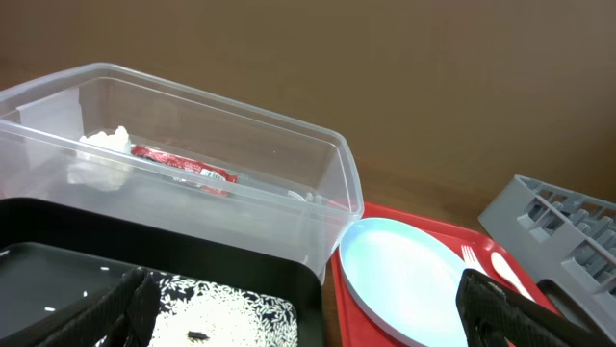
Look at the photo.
**how far is the plate at pixel (402, 269) away from the gripper tips
Options: 12.4 inches | 24.7 inches**
12.4 inches

**Where does the fork at pixel (469, 256) sit laterally compared with the fingertips?
Options: right: 8.9 inches | left: 8.9 inches**
right: 8.9 inches

**How far is it, along the gripper's heading, from the fingertips to the fork at pixel (469, 256)?
Options: 5.0 inches | 1.1 inches | 2.3 inches | 10.8 inches**
10.8 inches

